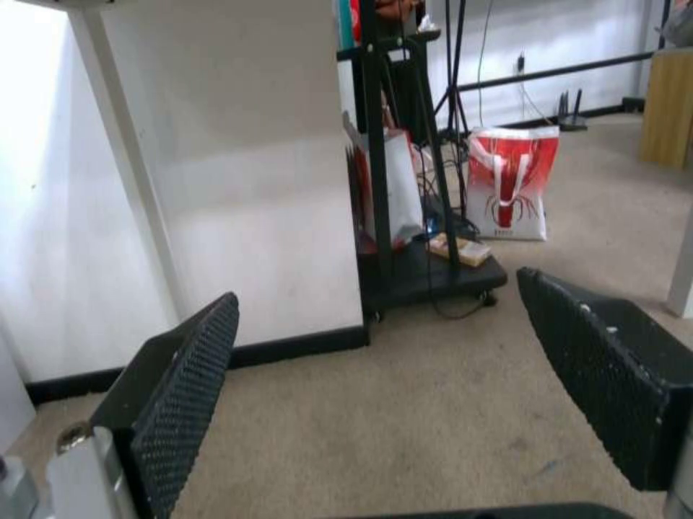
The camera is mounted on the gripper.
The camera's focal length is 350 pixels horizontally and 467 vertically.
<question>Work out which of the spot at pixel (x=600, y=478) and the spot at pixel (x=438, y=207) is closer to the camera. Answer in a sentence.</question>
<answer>The closer one is the spot at pixel (x=600, y=478).</answer>
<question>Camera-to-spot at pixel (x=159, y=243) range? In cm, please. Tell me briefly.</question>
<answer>78.3 cm from the camera.</answer>
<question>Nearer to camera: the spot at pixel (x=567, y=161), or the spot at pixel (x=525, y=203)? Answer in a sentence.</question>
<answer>The spot at pixel (x=525, y=203) is closer to the camera.</answer>
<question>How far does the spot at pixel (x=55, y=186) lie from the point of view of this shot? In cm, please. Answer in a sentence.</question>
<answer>That's 79.6 cm.</answer>
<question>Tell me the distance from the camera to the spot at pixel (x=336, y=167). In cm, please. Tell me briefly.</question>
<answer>About 82.5 cm from the camera.</answer>
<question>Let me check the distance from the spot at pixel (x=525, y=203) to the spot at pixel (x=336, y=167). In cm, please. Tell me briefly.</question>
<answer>Just about 82.0 cm.</answer>
